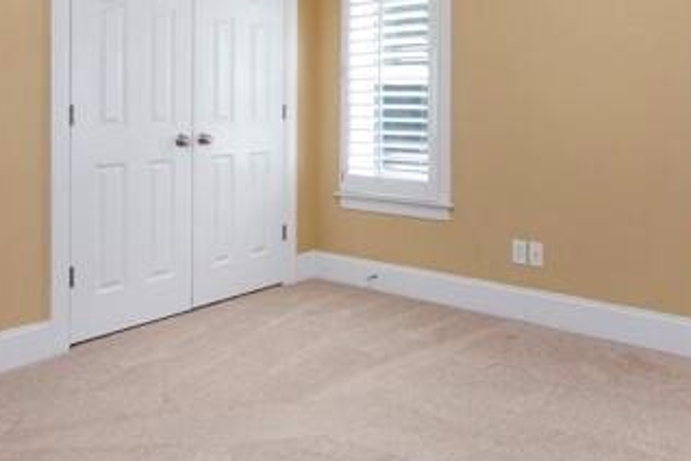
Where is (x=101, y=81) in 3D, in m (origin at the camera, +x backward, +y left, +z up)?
(-3.60, 1.21, 0.77)

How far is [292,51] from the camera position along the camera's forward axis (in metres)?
4.47

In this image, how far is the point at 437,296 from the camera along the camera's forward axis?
4079mm

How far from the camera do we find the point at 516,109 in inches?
141

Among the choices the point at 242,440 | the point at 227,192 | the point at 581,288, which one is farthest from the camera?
the point at 227,192

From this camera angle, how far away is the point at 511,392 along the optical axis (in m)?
2.83

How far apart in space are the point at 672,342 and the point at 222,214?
2.65 metres

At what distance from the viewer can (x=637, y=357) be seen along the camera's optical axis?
308 cm

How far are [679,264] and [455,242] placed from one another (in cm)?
133

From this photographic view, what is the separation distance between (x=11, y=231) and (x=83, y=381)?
789 mm

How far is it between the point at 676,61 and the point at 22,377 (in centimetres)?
329

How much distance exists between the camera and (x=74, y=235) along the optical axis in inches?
142

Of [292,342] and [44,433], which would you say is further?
[292,342]

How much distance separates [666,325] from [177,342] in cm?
243

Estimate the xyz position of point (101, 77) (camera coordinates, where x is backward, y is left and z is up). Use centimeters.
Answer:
(-359, 121, 79)

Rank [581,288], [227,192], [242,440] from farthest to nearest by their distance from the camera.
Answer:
[227,192], [581,288], [242,440]

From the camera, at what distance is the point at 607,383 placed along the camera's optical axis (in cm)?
284

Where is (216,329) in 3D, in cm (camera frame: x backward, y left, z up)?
(-382, 66, -51)

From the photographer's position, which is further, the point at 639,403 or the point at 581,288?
the point at 581,288

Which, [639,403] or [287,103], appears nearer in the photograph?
[639,403]

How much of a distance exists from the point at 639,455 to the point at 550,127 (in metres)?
1.78

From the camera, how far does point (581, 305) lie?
3.43 m

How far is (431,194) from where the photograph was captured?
404 centimetres
